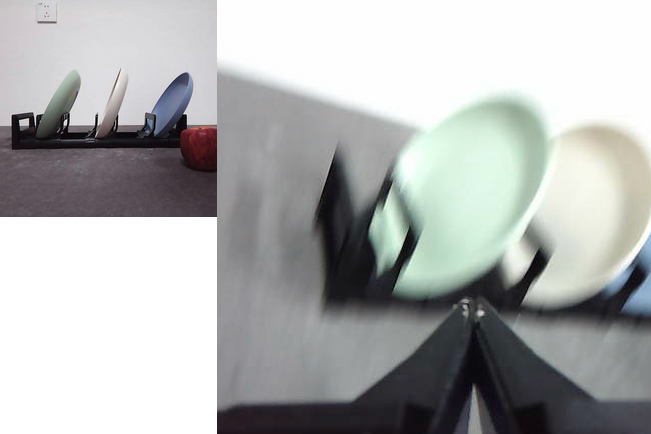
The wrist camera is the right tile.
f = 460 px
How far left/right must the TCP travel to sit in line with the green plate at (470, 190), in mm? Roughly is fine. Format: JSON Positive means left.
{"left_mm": 2}
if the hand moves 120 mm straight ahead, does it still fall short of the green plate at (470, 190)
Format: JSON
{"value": true}
